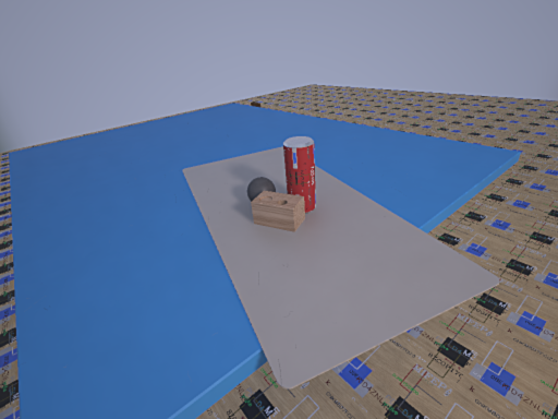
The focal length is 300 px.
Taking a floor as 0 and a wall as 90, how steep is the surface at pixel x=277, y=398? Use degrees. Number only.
0
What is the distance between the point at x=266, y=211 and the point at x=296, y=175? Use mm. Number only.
81
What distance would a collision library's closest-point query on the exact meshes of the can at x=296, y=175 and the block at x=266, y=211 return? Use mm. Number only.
6
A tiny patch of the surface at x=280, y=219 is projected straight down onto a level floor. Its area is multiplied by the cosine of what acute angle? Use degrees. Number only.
90
